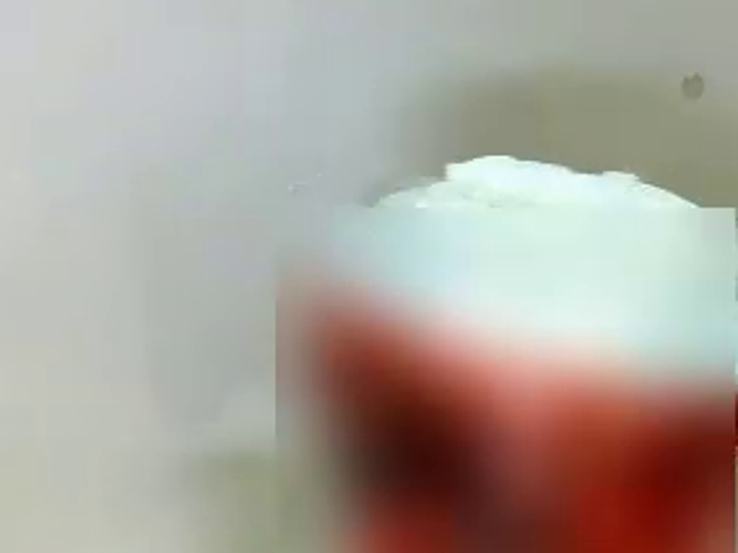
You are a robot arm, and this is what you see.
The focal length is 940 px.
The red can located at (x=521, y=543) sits 9.8 centimetres from the camera.
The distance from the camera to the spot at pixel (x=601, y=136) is 14.2 centimetres.
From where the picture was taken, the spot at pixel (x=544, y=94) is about 14.1 centimetres away.
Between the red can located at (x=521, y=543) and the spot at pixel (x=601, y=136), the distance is 7.0 centimetres.
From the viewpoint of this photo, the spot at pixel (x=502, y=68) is 14.0 centimetres away.
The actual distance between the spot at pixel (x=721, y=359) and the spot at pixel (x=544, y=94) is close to 5.5 centimetres.
